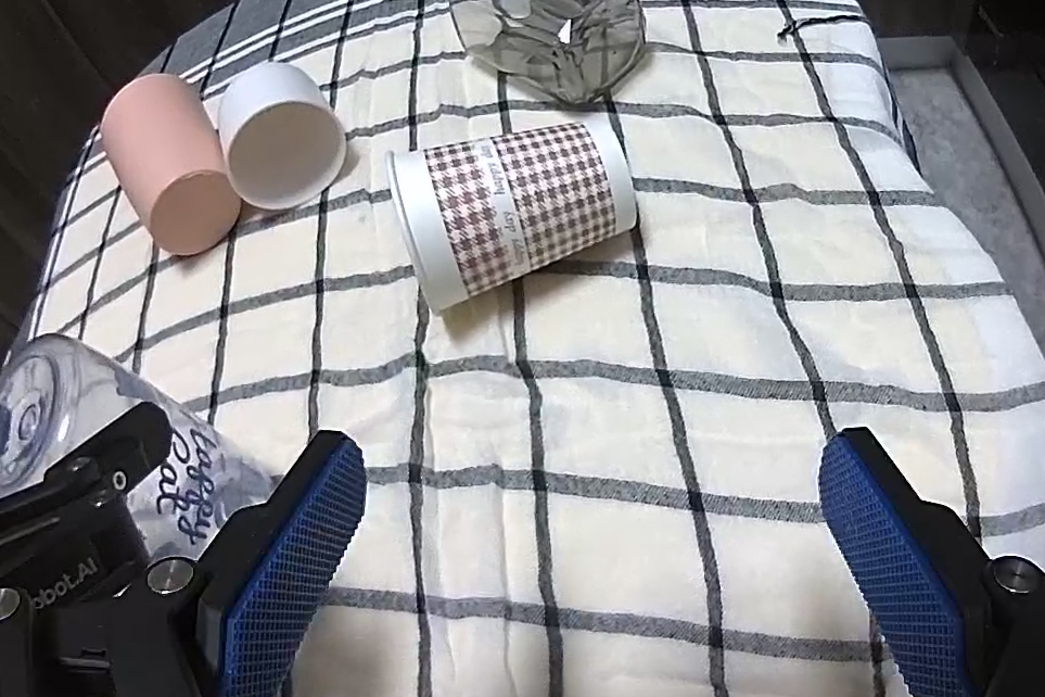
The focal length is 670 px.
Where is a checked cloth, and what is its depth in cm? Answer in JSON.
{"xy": [590, 676], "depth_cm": 19.9}
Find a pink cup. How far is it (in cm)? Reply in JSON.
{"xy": [162, 147], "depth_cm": 31.1}
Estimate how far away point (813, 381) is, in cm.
24.8
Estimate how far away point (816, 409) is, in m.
0.243
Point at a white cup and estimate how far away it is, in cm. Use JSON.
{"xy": [283, 142], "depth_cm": 32.1}
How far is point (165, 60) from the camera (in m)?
0.483
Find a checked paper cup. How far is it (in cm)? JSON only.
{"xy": [487, 211], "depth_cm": 25.3}
